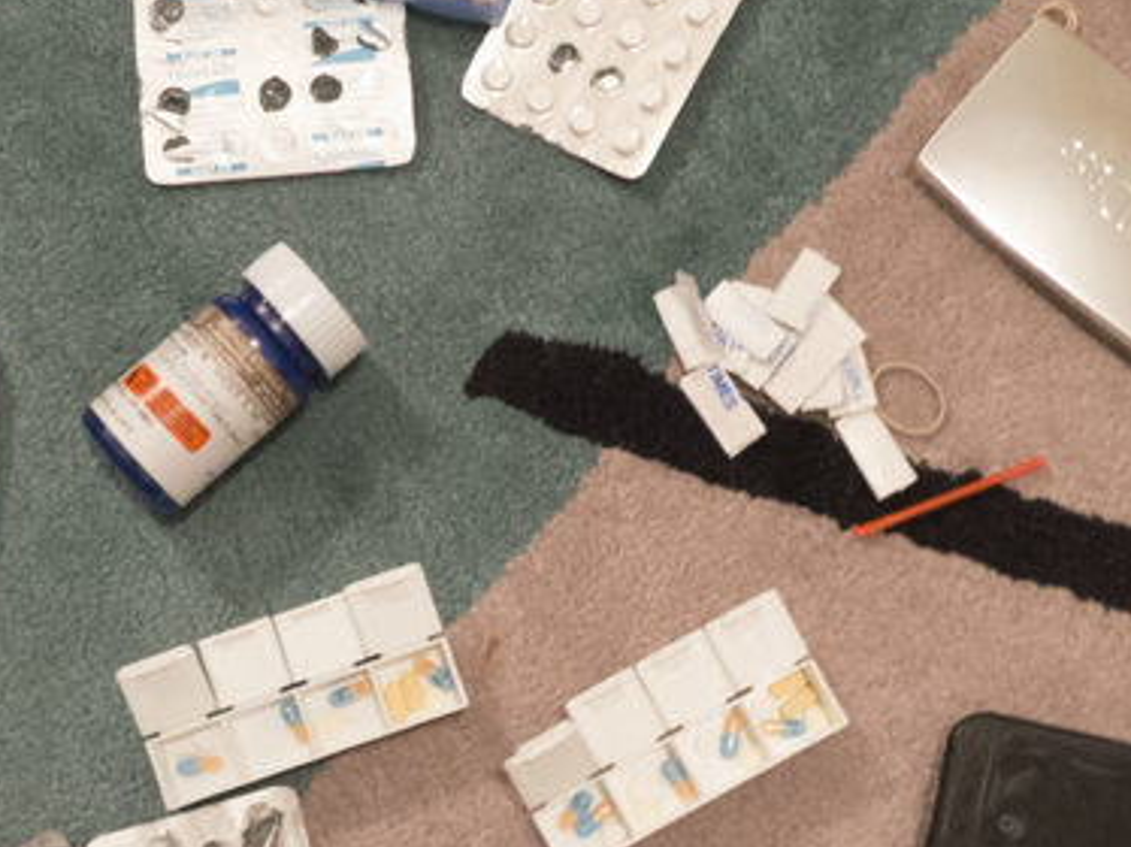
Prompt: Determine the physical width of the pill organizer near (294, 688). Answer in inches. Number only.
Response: 2.0

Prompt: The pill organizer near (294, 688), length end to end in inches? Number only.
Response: 4.1

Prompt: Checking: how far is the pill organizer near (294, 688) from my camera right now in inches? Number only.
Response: 26.6

